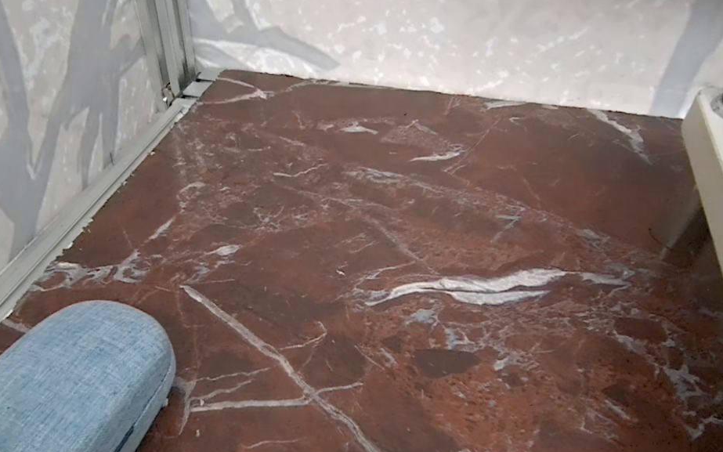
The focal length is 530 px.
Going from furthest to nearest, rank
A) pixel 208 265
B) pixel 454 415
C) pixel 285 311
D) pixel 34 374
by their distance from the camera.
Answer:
pixel 208 265, pixel 285 311, pixel 454 415, pixel 34 374

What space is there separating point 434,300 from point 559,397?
6.6 cm

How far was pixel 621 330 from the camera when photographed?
0.836ft

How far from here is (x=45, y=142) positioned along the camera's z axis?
13.75 inches

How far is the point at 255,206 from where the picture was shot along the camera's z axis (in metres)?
0.310

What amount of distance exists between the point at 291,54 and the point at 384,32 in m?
0.082

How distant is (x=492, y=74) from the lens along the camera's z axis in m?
0.449

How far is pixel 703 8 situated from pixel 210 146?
0.331 m

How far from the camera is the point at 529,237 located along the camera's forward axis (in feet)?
0.988

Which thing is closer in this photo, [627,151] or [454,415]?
[454,415]

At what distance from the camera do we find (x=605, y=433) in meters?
0.214

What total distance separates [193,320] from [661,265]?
0.231 meters

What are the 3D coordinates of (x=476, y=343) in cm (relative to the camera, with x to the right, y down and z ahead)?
(4.9, 5.0, 24.3)

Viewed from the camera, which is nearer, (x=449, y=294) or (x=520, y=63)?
(x=449, y=294)

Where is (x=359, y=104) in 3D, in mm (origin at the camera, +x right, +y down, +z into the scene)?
(-6, -81, 404)

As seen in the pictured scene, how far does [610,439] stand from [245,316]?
0.156 m

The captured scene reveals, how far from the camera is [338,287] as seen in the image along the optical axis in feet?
0.864

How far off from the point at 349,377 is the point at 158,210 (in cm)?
15.5

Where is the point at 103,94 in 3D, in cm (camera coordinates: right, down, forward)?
(-20.9, -9.9, 40.9)

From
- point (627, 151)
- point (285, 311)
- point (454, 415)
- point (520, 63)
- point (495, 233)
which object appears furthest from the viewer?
point (520, 63)

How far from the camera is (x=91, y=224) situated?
28.6 cm

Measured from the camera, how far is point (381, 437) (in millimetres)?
204

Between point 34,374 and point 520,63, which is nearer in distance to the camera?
point 34,374
